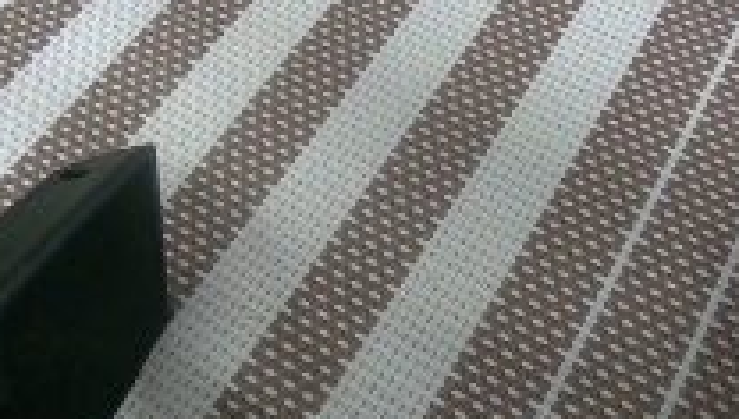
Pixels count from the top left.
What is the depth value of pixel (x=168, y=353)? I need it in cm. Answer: Approximately 10 centimeters
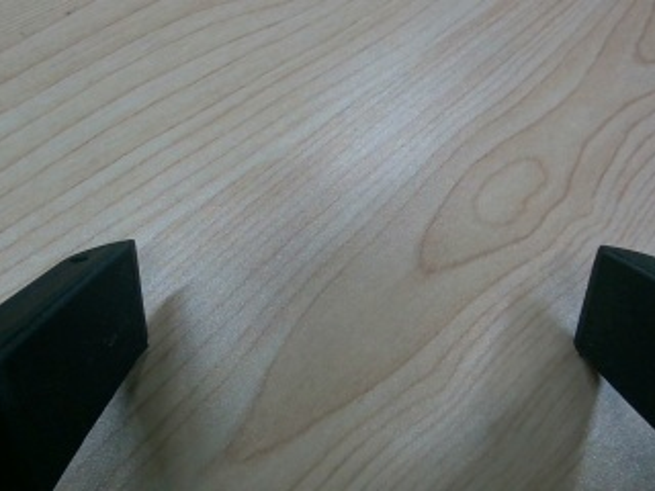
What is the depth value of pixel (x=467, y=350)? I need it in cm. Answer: Approximately 9 centimeters
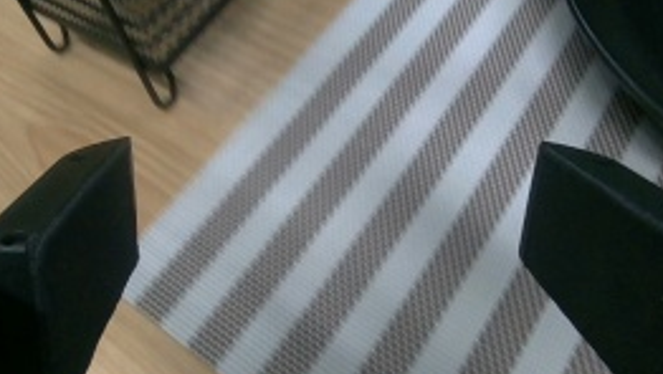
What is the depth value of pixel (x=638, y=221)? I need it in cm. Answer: Approximately 8 centimeters
